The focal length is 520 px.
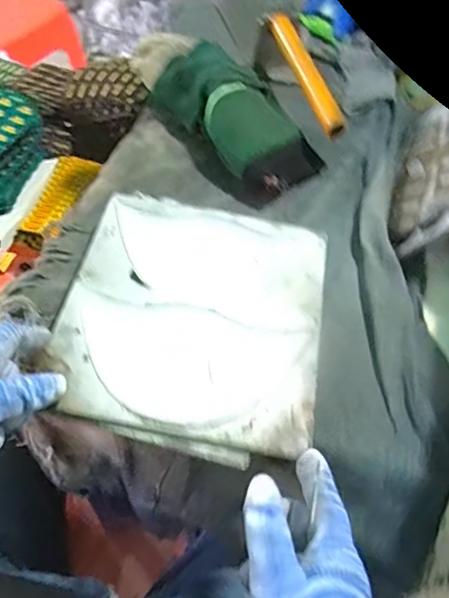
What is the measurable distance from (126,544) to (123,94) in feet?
2.730

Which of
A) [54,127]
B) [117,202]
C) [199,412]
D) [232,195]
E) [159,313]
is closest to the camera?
[199,412]

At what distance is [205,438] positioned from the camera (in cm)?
36.5

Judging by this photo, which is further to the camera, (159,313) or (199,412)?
(159,313)

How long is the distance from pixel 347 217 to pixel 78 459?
381 mm

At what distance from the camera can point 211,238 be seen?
1.567 ft

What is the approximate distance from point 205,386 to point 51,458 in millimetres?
231

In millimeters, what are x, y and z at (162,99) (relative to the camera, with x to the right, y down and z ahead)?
(-74, -237, 616)

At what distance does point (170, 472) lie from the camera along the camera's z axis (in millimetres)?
444

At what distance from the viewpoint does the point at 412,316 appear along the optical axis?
0.477m

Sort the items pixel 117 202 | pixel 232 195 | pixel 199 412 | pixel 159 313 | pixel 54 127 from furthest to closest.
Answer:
1. pixel 54 127
2. pixel 232 195
3. pixel 117 202
4. pixel 159 313
5. pixel 199 412

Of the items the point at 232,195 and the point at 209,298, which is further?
the point at 232,195

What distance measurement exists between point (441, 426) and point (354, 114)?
1.381 feet

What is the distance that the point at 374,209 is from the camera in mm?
535

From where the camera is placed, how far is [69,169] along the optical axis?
2.856 ft

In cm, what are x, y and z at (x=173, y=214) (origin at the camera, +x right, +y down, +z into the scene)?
(-4.9, -8.0, 49.5)

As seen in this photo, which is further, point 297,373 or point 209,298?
point 209,298

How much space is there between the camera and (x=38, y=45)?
1272 mm

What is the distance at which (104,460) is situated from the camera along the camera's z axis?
21.08 inches

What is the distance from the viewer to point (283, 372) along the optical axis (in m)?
0.400

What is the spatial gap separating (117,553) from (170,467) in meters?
0.685

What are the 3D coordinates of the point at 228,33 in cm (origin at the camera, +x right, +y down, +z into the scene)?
(0.6, -38.2, 74.8)

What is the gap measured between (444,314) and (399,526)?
0.199m
